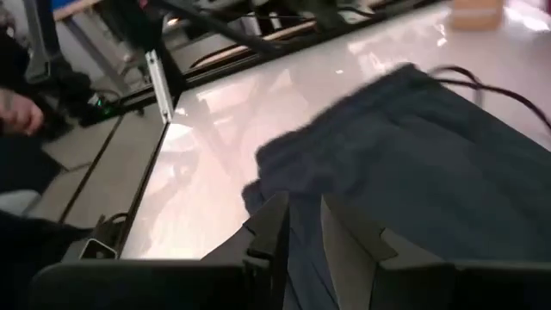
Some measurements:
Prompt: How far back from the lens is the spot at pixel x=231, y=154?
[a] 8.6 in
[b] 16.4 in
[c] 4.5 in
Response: b

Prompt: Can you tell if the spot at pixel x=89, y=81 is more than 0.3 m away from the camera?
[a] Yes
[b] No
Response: a

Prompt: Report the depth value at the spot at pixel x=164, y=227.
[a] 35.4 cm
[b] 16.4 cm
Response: a

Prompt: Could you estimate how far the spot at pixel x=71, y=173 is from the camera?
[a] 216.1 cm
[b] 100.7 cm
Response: a

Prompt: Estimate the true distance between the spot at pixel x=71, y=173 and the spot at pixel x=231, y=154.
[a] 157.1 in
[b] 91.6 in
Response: b

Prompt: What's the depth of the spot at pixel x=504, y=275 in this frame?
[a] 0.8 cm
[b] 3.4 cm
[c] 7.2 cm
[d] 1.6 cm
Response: b

